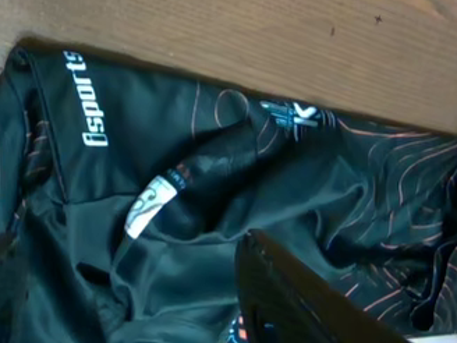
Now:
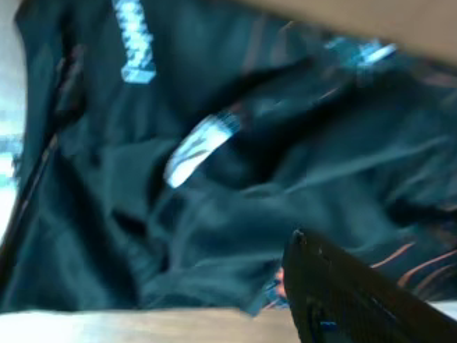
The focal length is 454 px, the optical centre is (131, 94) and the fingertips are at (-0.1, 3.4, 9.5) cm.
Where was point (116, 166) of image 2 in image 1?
[79, 222]
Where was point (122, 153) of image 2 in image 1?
[85, 210]
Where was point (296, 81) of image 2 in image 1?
[233, 140]
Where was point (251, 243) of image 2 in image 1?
[209, 289]
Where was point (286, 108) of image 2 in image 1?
[228, 163]
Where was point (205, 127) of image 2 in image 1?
[157, 184]
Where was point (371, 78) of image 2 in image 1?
[302, 134]
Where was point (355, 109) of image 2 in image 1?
[287, 161]
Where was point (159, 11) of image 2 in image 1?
[110, 87]
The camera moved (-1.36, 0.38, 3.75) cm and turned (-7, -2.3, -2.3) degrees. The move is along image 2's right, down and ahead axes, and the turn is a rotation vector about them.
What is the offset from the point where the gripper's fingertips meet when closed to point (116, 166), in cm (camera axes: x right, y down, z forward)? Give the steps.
Match in image 1: (79, 222)
Lens distortion: small
Corrected for the turn = (79, 222) rotated by (7, 2.3, 2.3) degrees = (95, 162)
Shift in x = 95 - 116 = -21 px
Pixels from centre = 95 - 131 = -36 px
Depth = (focal length * move right - pixels from centre * move ahead) / shift = (454 * (-1.36) - (-36) * 3.75) / (-21) = (-617.44 - (-135)) / (-21) = -482.44 / (-21) = 23.0 cm
Right of the camera = (x - centre x) * depth / focal length = (116 - 131) * 23.0 / 454 = -0.8 cm
Down from the camera = (y - centre y) * depth / focal length = (166 - 94) * 23.0 / 454 = 3.6 cm
Offset = (right, down, depth) - fingertips = (-0.8, 3.6, 23.0) - (-0.1, 3.4, 9.5) = (-0.7, 0.2, 13.5) cm
Would the fingertips close on that exact spot? no
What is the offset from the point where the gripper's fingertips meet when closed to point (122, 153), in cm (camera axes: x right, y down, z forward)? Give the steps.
Match in image 1: (85, 210)
Lens distortion: small
Corrected for the turn = (85, 210) rotated by (7, 2.3, 2.3) degrees = (101, 151)
Shift in x = 101 - 122 = -21 px
Pixels from centre = 101 - 131 = -30 px
Depth = (focal length * move right - pixels from centre * move ahead) / shift = (454 * (-1.36) - (-30) * 3.75) / (-21) = (-617.44 - (-112.5)) / (-21) = -504.94 / (-21) = 24.0 cm
Right of the camera = (x - centre x) * depth / focal length = (122 - 131) * 24.0 / 454 = -0.5 cm
Down from the camera = (y - centre y) * depth / focal length = (153 - 94) * 24.0 / 454 = 3.1 cm
Offset = (right, down, depth) - fingertips = (-0.5, 3.1, 24.0) - (-0.1, 3.4, 9.5) = (-0.4, -0.3, 14.5) cm
Would the fingertips close on that exact spot? no
